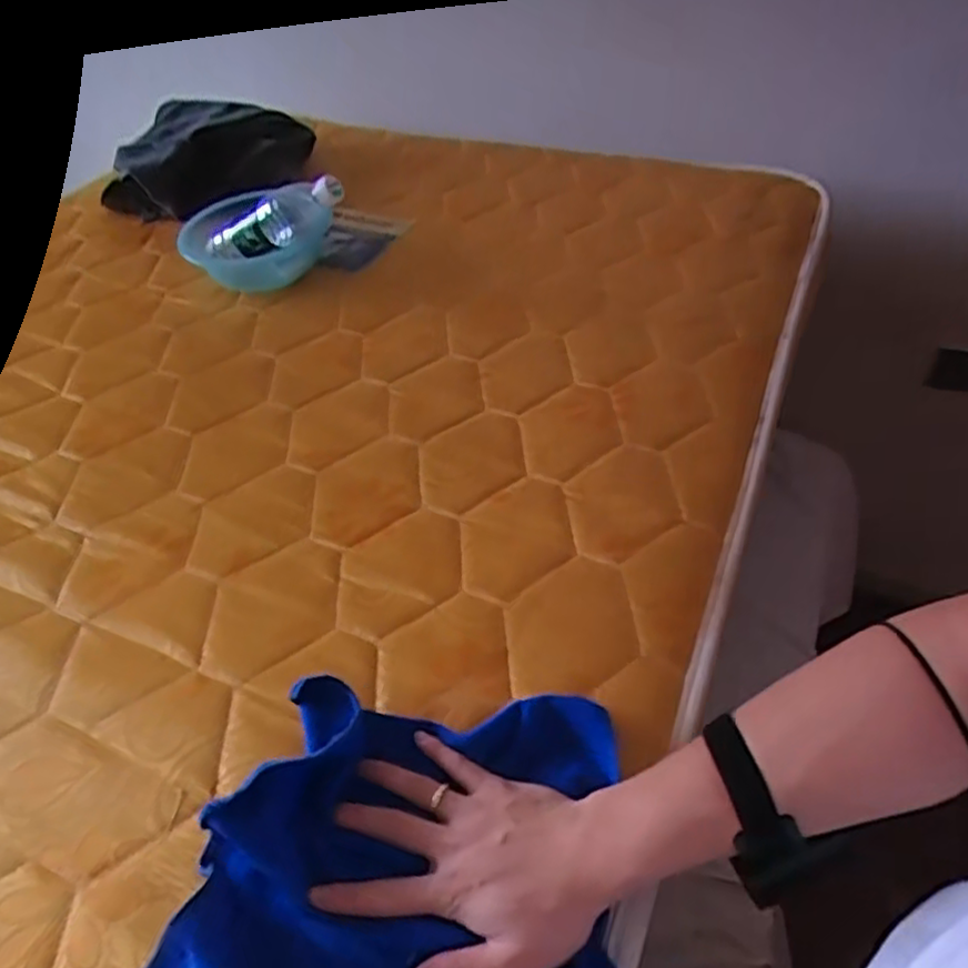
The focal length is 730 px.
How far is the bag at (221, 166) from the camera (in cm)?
114.0
